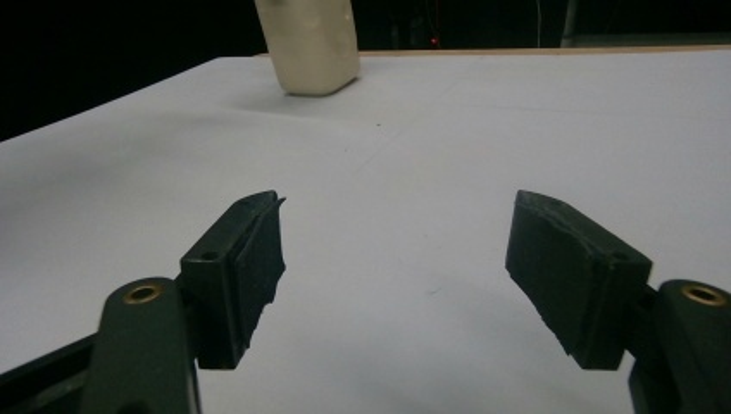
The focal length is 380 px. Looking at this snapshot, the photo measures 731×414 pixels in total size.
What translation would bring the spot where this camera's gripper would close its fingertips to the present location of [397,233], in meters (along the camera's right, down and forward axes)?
(0.009, 0.008, 0.094)

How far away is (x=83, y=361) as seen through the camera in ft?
0.209

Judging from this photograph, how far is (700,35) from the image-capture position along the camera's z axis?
4.023ft

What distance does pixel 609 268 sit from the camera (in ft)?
0.221

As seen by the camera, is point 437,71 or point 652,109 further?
point 437,71

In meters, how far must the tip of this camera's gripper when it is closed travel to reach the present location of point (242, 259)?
0.051

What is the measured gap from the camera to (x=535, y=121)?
28.6 cm

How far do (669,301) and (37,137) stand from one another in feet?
2.082

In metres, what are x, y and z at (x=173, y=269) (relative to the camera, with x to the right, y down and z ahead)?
(-0.110, 0.036, 0.214)

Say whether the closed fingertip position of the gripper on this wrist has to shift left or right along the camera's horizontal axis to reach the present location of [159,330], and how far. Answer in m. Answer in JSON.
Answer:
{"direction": "left", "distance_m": 0.041}

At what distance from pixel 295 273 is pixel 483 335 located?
96 millimetres

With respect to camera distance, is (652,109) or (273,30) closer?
(652,109)

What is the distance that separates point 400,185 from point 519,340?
126 mm

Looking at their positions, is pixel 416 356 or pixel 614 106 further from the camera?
pixel 614 106

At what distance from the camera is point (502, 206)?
21.0 cm

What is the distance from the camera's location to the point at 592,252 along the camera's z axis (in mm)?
71

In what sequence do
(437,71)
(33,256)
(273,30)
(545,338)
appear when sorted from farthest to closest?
(437,71)
(273,30)
(33,256)
(545,338)

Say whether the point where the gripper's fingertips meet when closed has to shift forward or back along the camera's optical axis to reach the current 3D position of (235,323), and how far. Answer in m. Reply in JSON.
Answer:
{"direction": "back", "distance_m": 0.039}

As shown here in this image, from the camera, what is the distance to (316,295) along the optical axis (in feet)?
0.588

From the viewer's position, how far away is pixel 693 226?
17.4 cm

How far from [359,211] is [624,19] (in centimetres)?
162.1

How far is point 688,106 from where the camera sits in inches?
10.41

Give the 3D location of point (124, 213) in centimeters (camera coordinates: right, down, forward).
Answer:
(-17.8, 0.5, 27.7)

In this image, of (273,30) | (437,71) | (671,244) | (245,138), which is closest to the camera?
(671,244)

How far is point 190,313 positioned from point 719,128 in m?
0.313

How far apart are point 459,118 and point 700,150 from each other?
0.157 meters

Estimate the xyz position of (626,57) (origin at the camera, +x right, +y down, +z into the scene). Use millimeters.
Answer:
(252, -144, 358)
